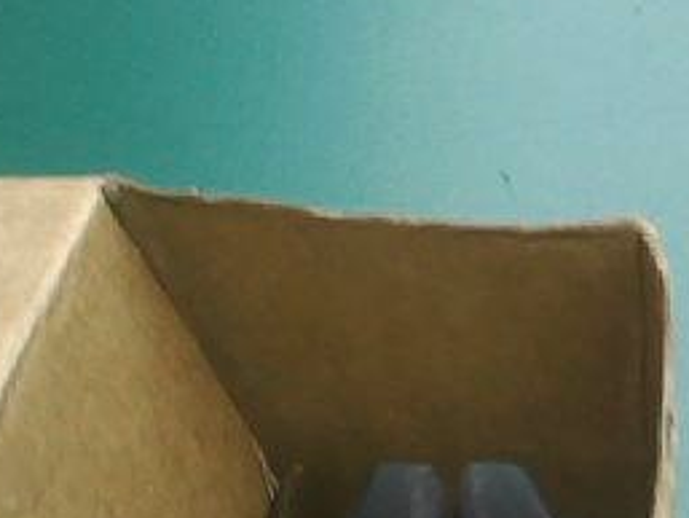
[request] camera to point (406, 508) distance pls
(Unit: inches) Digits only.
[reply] 4.2
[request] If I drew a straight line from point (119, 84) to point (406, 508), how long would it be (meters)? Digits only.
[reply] 0.419
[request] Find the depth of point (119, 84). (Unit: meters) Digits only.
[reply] 0.507
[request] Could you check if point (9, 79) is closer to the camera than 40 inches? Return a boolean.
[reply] true
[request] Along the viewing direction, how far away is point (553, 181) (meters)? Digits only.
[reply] 0.457
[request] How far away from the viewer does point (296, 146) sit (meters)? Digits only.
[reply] 0.481
